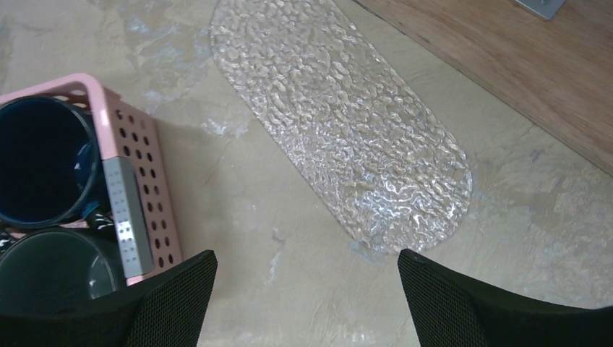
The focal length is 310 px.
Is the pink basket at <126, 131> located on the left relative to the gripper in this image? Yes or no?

Yes.

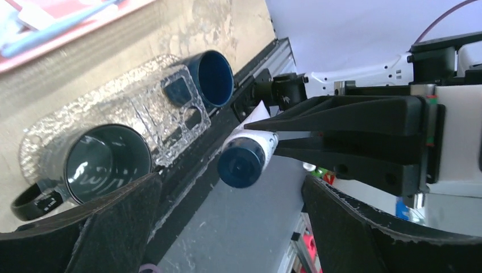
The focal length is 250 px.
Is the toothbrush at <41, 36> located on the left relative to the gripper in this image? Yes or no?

Yes.

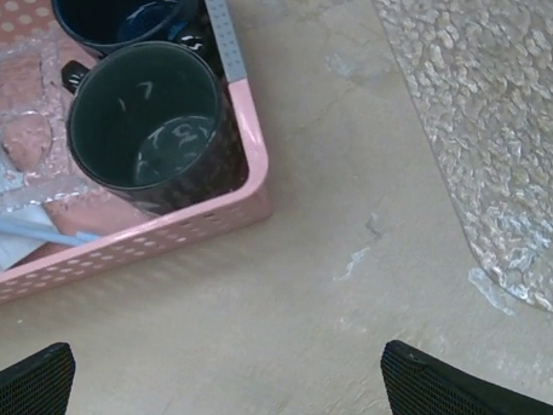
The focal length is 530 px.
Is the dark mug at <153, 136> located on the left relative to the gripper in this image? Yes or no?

Yes.

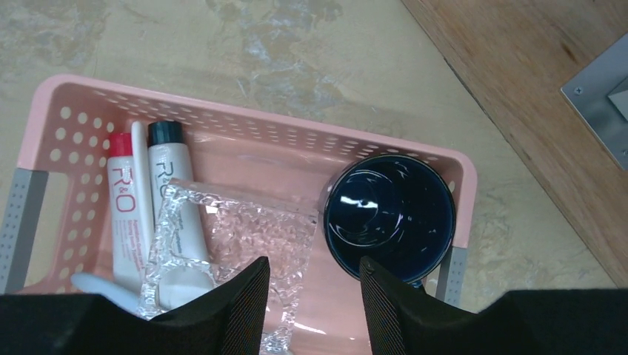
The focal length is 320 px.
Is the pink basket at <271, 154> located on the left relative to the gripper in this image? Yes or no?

Yes.

